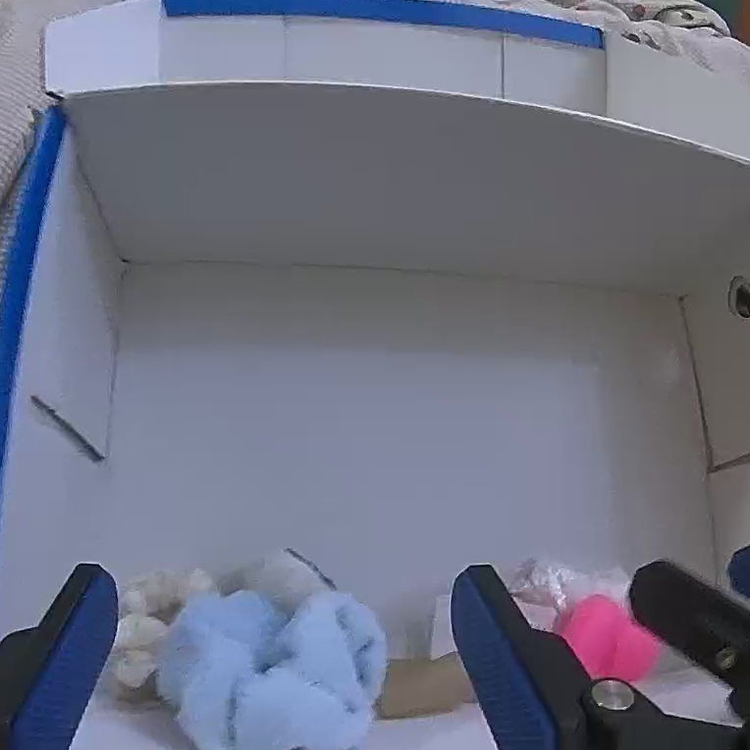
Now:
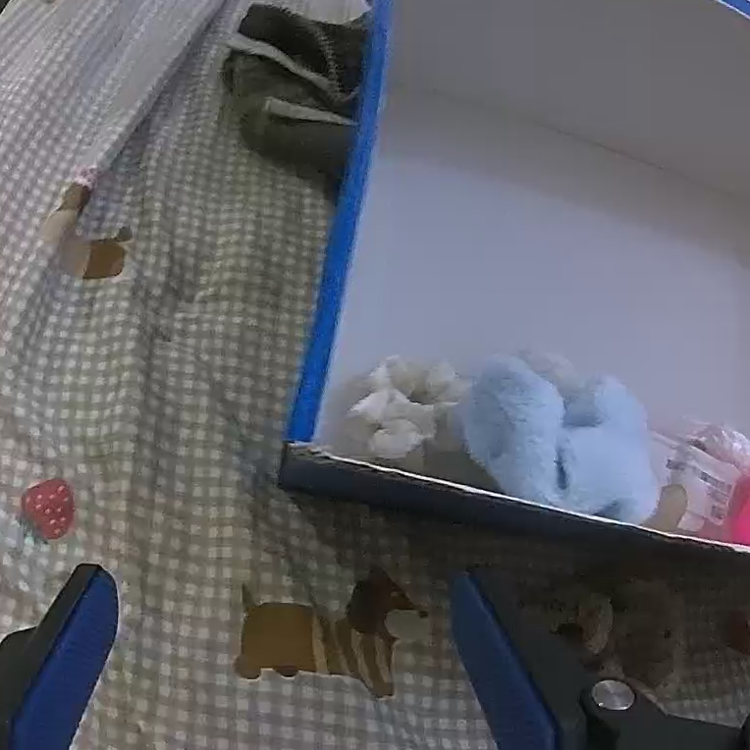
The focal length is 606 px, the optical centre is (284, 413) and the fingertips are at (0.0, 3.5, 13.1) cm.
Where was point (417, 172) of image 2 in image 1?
[172, 360]
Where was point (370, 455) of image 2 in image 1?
[117, 687]
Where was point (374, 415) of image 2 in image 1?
[120, 645]
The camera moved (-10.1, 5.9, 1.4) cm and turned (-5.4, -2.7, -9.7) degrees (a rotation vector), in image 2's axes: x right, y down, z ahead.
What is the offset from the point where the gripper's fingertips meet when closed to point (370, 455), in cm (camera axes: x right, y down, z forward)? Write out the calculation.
In image 1: (117, 687)
Lens distortion: too large to triangulate
Depth by eye: about 22.2 cm
Right of the camera = (x - centre x) * depth / focal length = (370 - 284) * 22.2 / 606 = 3.2 cm
Down from the camera = (y - centre y) * depth / focal length = (455 - 413) * 22.2 / 606 = 1.5 cm
Offset = (right, down, depth) - fingertips = (3.2, 1.5, 22.2) - (0.0, 3.5, 13.1) = (3.2, -2.0, 9.1) cm
Between the fingers? no
